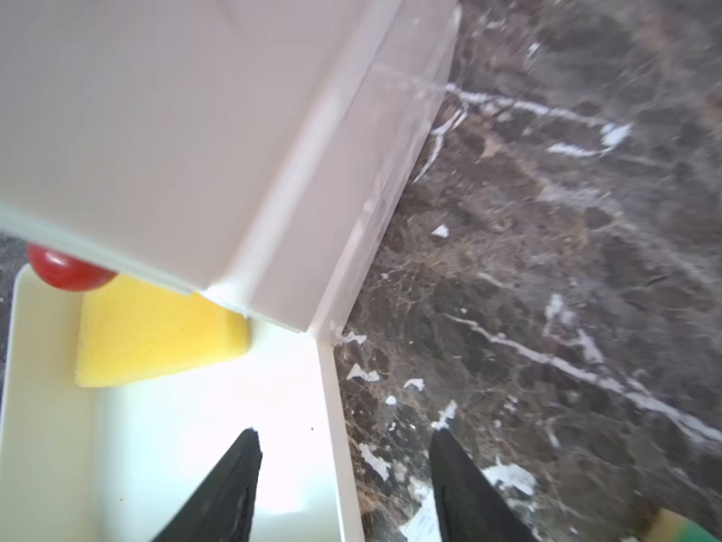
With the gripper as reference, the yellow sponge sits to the left.
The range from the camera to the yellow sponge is 0.199 meters.
